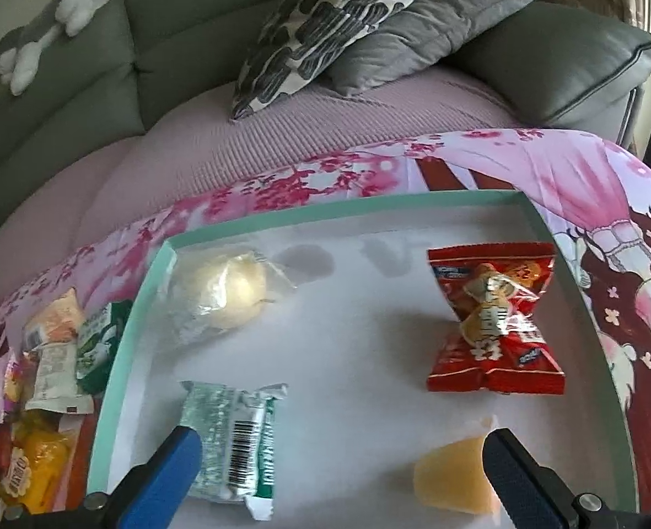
Of the pair pixel 550,174 and pixel 131,396, the one farther out is pixel 550,174.
Pixel 354,267 lies at roughly 23.6 cm from the camera.
The range from the camera to pixel 378,327 is 19.9 cm.
A string stretched from pixel 354,267 to pixel 465,395 would measure 11.5 cm.
The Euclidean distance from pixel 131,396 to pixel 550,174 measures 40.3 cm.
In camera coordinates, pixel 322,260 has a depth of 24.8 cm.
The straight-line distance between pixel 226,523 and pixel 322,260 is 18.5 cm.
